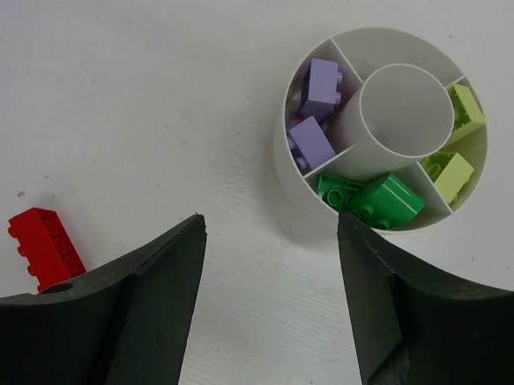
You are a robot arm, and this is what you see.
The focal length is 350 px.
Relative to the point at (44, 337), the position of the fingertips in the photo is higher.
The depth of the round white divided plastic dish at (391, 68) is 0.217 m.
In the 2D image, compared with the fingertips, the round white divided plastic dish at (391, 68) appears higher.
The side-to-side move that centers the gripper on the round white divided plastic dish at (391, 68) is 0.073 m right.
